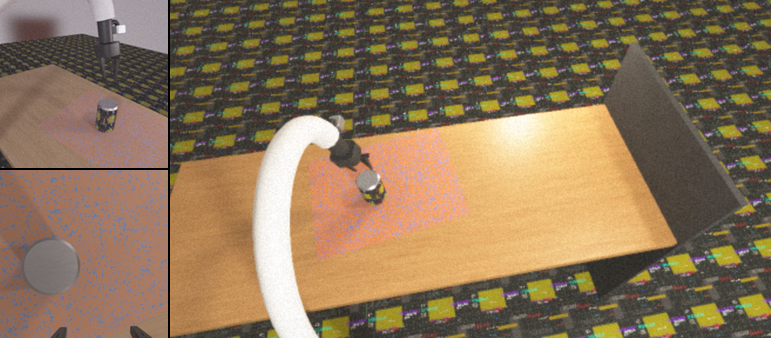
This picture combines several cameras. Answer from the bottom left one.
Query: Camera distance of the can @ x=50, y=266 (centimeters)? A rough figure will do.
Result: 24
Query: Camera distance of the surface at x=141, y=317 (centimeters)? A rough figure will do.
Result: 38
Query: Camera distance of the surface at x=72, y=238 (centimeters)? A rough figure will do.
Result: 36
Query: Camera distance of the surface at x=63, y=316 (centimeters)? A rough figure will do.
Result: 35
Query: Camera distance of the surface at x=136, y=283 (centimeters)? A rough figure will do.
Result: 38
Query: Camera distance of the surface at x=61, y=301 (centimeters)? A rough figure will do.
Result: 35
